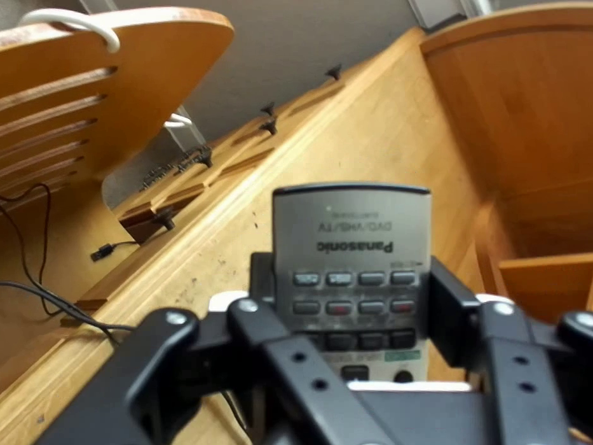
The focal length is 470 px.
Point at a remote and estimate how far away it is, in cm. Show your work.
Position in the image: (349, 226)
Edges: (274, 282), (427, 282)
Size in the image = 427 − 274 = 153 px
True size ≈ 4.8 cm
Depth = focal length × true size ÷ size in the image = 470 × 4.8 ÷ 153 = 14.7 cm
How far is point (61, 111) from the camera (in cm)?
37.0
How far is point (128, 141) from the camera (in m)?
0.512
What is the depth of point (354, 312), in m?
0.145
